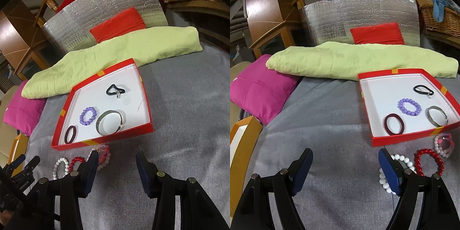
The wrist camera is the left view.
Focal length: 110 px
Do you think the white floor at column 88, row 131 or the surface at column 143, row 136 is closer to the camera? the surface at column 143, row 136
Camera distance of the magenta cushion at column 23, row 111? 46.7 centimeters
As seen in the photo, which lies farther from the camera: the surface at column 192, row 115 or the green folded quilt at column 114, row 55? the green folded quilt at column 114, row 55
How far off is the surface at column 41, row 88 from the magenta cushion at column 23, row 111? 20.2 centimeters
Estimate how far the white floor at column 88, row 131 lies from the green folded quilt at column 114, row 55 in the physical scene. 29.3 centimeters
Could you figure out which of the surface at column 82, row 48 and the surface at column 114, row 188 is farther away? the surface at column 82, row 48
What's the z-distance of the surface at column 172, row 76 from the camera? 24.7 centimeters
